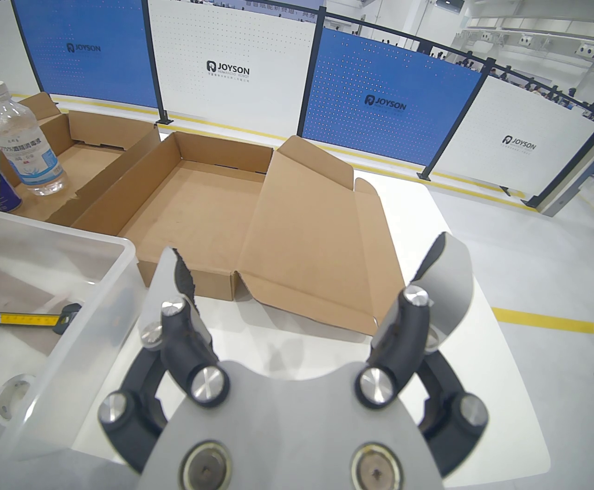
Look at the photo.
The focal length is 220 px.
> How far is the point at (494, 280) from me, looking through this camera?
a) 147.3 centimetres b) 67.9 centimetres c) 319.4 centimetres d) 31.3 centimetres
a
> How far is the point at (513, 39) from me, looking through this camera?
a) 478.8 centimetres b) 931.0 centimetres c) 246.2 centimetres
c
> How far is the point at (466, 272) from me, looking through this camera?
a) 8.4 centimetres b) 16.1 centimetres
a
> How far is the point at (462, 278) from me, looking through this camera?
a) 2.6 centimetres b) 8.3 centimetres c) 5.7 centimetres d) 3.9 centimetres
b
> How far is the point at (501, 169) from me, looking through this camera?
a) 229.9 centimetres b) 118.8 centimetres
a
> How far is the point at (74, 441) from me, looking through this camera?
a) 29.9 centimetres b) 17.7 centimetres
b
